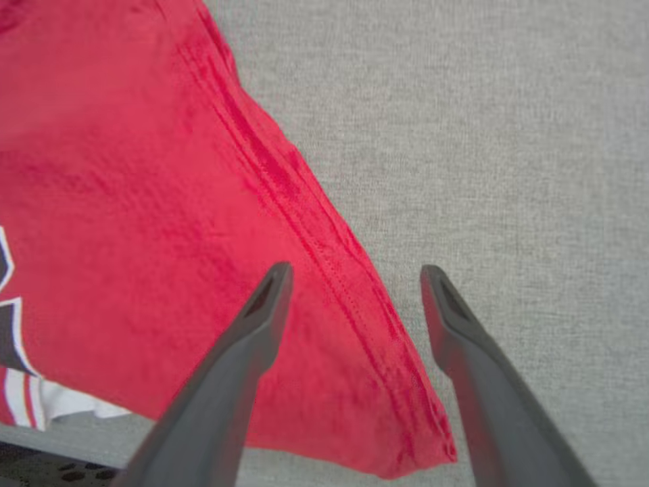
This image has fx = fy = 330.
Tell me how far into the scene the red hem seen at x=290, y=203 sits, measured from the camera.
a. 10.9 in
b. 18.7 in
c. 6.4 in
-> c
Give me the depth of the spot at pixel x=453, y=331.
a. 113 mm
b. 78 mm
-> b
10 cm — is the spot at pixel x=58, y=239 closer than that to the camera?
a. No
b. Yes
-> a
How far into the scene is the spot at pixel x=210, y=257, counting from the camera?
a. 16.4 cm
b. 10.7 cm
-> a
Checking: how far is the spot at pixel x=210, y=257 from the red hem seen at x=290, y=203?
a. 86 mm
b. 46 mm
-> b
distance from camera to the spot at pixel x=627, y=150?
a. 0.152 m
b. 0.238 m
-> a
